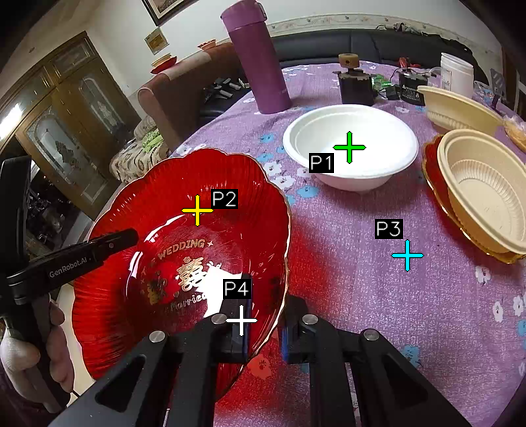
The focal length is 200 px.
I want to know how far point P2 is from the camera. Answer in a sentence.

It's 0.192 m away.

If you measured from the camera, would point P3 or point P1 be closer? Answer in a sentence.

I'd say point P3.

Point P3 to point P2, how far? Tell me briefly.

Roughly 0.193 m.

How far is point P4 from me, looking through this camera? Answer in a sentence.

It's about 0.079 m away.

